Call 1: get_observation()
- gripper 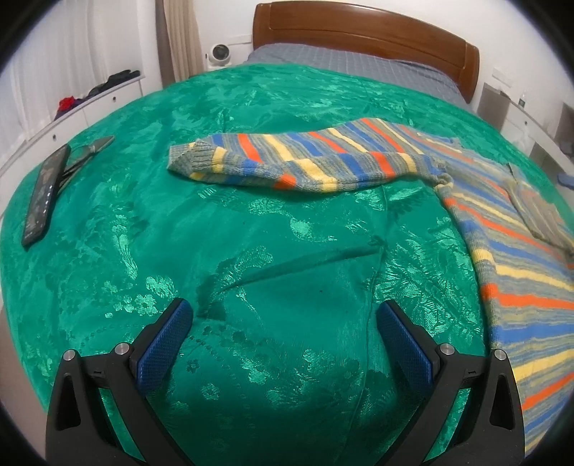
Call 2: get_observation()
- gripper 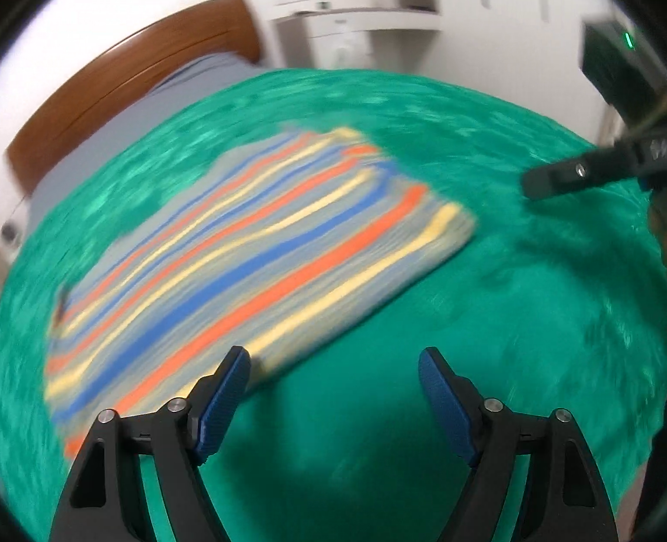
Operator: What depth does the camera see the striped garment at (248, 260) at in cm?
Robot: 18.5
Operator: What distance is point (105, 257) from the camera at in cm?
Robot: 24.6
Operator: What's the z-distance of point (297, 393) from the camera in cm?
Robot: 12.9
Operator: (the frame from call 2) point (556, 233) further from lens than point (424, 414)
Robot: yes
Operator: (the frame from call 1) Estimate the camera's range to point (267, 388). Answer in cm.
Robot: 7.1
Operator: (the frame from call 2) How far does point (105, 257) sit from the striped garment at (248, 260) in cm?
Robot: 23.5
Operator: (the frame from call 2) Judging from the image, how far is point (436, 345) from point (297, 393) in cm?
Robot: 7.8
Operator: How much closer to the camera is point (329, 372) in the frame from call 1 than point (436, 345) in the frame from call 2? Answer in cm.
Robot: 5.7
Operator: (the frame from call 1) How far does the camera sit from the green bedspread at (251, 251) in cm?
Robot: 11.6
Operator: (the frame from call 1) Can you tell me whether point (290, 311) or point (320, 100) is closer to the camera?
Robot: point (290, 311)
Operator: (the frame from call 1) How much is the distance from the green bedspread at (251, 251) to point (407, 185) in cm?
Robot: 13.5
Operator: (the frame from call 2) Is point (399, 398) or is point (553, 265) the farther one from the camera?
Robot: point (553, 265)
